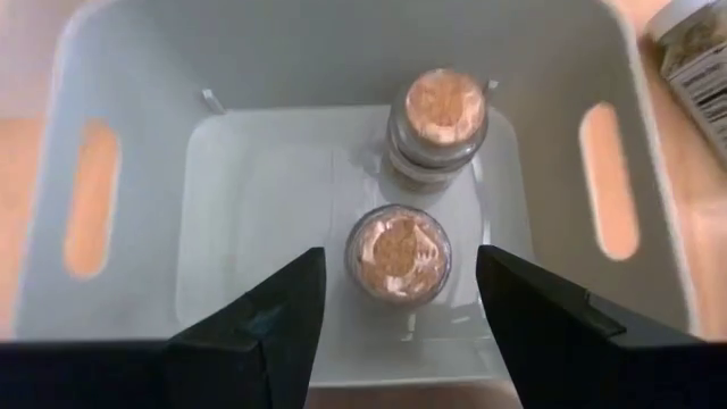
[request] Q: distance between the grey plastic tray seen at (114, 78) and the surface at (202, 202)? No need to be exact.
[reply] Just about 71 mm.
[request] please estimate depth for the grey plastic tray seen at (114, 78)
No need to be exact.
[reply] Roughly 140 mm.
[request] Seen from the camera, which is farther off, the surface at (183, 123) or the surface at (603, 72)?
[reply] The surface at (183, 123) sits farther back.
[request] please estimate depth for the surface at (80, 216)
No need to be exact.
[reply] Maybe 195 mm.
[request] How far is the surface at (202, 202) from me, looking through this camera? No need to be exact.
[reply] I'd estimate 191 mm.
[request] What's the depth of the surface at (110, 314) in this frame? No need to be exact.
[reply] 134 mm, roughly.
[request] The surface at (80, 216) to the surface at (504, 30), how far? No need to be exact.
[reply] Estimated: 227 mm.
